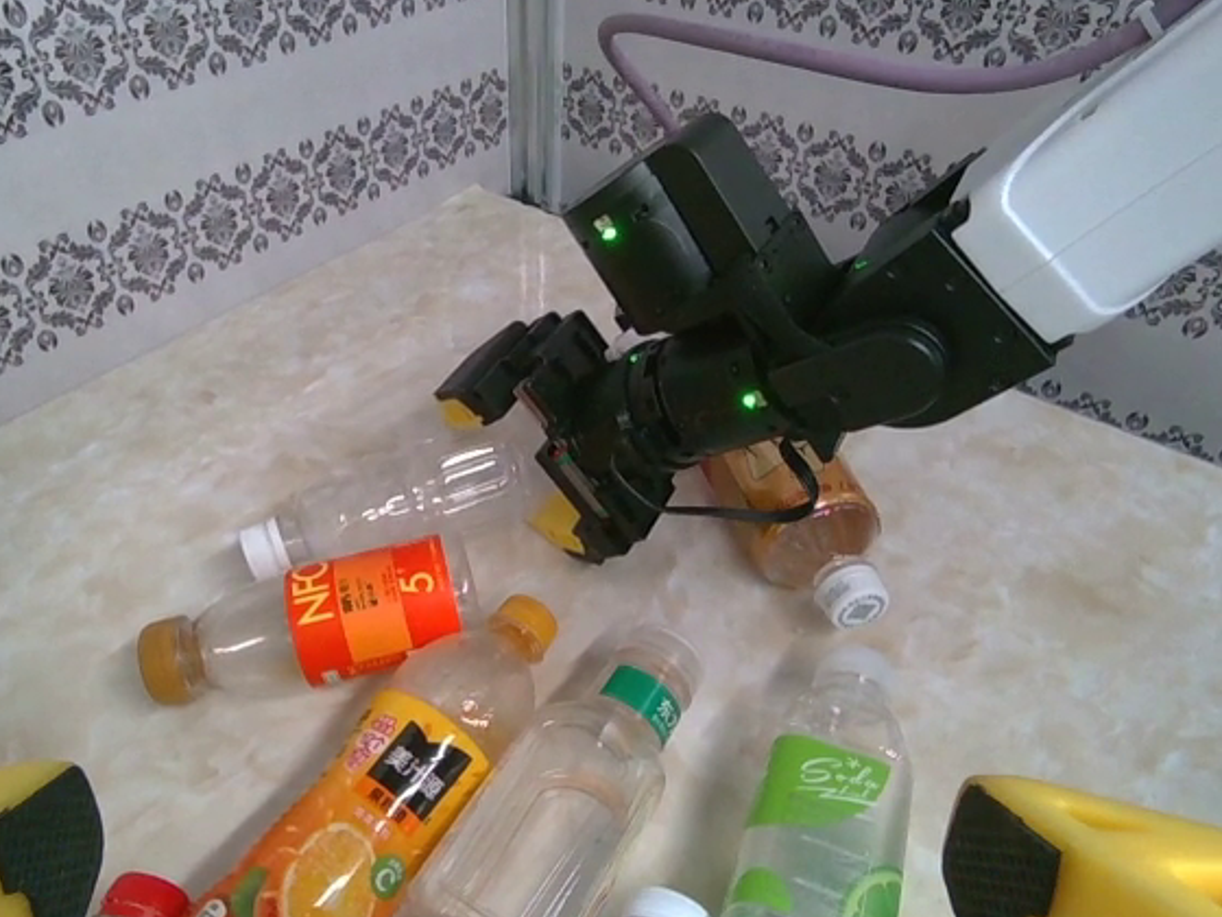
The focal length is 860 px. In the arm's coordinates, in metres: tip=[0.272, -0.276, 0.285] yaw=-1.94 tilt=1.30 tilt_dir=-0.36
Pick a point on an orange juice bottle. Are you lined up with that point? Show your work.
Orange juice bottle: pixel (345, 830)
Where the gripper would land if lowered vertically: below the picture
Error right in the picture ≈ -0.063 m
Error up in the picture ≈ 0.105 m
Picture right, in the arm's axes = (cos(yaw), sin(yaw)) = (cos(-1.94), sin(-1.94)) = (-0.361, -0.933)
Picture up, in the arm's axes = (-sin(yaw), cos(yaw)) = (0.933, -0.361)
Move = error right * picture right + error up * picture up = -0.063 * (-0.361, -0.933) + 0.105 * (0.933, -0.361) = (0.121, 0.021) m
Target = tip + move = (0.272, -0.276) + (0.121, 0.021) = (0.393, -0.255) m
Distance to move = sqrt(0.121^2 + 0.021^2) = 0.123 m
Lined up (within 0.02 m)? 0.123 >= 0.02, so no
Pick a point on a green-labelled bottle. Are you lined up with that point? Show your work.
Green-labelled bottle: pixel (812, 806)
Where the gripper would land if lowered vertically: below the picture
Error right in the picture ≈ 0.108 m
Error up in the picture ≈ 0.115 m
Picture right, in the arm's axes = (cos(yaw), sin(yaw)) = (cos(-1.94), sin(-1.94)) = (-0.361, -0.933)
Picture up, in the arm's axes = (-sin(yaw), cos(yaw)) = (0.933, -0.361)
Move = error right * picture right + error up * picture up = 0.108 * (-0.361, -0.933) + 0.115 * (0.933, -0.361) = (0.068, -0.142) m
Target = tip + move = (0.272, -0.276) + (0.068, -0.142) = (0.340, -0.418) m
Distance to move = sqrt(0.068^2 + (-0.142)^2) = 0.157 m
Lined up (within 0.02 m)? 0.157 >= 0.02, so no
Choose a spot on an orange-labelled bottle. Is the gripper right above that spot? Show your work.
Orange-labelled bottle: pixel (345, 612)
Where the gripper would land if lowered vertically: below the picture
Error right in the picture ≈ -0.080 m
Error up in the picture ≈ 0.208 m
Picture right, in the arm's axes = (cos(yaw), sin(yaw)) = (cos(-1.94), sin(-1.94)) = (-0.361, -0.933)
Picture up, in the arm's axes = (-sin(yaw), cos(yaw)) = (0.933, -0.361)
Move = error right * picture right + error up * picture up = -0.080 * (-0.361, -0.933) + 0.208 * (0.933, -0.361) = (0.223, 0.000) m
Target = tip + move = (0.272, -0.276) + (0.223, 0.000) = (0.495, -0.276) m
Distance to move = sqrt(0.223^2 + 0.000^2) = 0.223 m
Lined up (within 0.02 m)? 0.223 >= 0.02, so no
